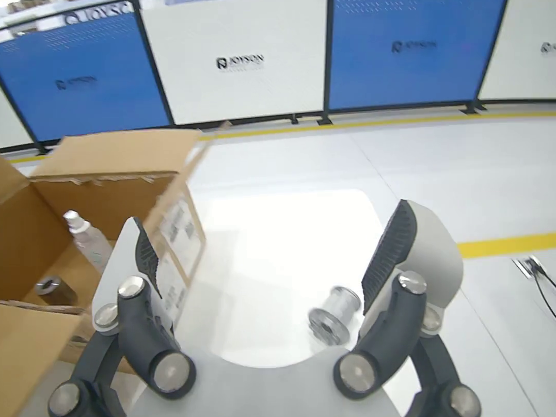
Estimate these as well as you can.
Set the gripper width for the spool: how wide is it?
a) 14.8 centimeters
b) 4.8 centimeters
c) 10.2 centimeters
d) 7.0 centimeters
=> b
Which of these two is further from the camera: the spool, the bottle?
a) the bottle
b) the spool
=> a
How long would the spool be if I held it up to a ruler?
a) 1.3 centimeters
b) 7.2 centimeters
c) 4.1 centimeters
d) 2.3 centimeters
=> b
